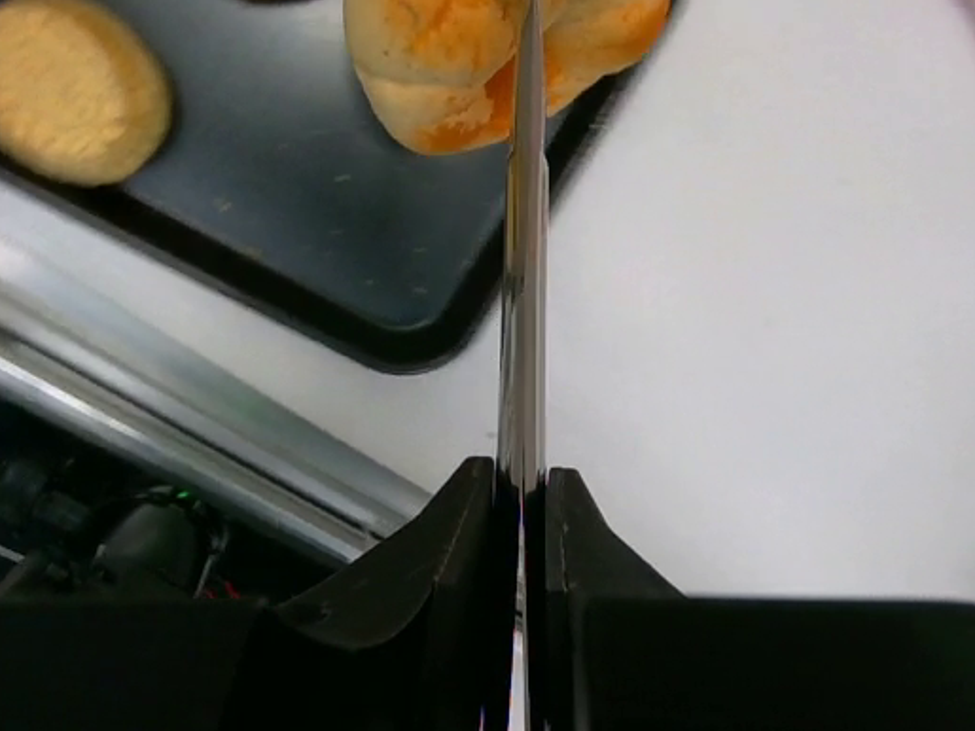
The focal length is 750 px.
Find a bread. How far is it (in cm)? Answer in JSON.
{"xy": [61, 84], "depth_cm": 26.0}
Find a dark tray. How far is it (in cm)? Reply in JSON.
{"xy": [279, 196], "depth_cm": 32.5}
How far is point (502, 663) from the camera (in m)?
0.12
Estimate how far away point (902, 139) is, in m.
0.38
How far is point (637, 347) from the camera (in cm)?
39.3
